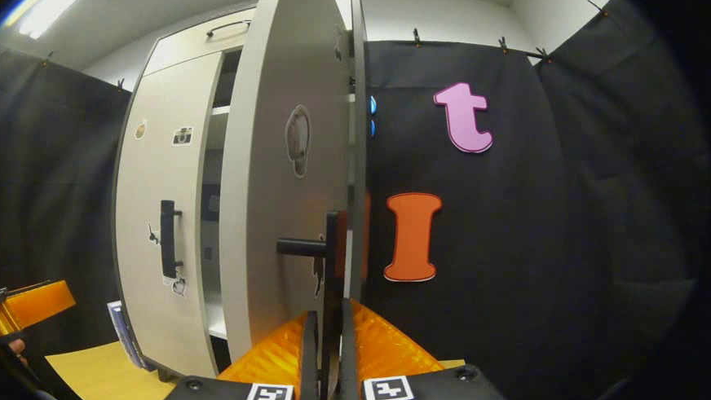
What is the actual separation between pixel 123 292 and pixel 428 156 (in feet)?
1.759

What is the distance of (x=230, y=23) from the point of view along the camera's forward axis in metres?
0.217

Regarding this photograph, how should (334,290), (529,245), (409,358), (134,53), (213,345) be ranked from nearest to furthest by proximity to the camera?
(409,358) → (334,290) → (213,345) → (529,245) → (134,53)

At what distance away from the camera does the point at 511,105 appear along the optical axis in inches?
17.39

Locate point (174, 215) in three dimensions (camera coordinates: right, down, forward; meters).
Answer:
(-0.166, 0.017, 0.198)

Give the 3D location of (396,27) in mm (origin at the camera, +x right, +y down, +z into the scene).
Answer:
(131, -528, 554)

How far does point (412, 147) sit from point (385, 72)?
0.617ft

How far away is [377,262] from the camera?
17.21 inches

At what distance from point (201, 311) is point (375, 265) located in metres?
0.297

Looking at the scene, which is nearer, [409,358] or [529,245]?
[409,358]

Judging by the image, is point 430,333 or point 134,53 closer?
point 430,333

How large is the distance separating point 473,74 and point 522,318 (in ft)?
1.894

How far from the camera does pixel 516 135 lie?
0.436 meters

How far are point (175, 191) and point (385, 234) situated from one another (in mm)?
331

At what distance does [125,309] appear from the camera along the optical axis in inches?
8.33

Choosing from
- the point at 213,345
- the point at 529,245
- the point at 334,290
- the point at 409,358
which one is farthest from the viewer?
the point at 529,245

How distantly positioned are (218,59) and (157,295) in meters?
0.310

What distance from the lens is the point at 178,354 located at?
0.205 meters

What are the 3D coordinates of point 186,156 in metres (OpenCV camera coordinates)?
(-0.166, -0.050, 0.214)

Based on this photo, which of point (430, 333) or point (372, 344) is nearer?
point (372, 344)

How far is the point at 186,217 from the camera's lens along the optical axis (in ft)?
0.691

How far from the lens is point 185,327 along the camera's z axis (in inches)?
8.10

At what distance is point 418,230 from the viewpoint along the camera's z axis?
0.435 m
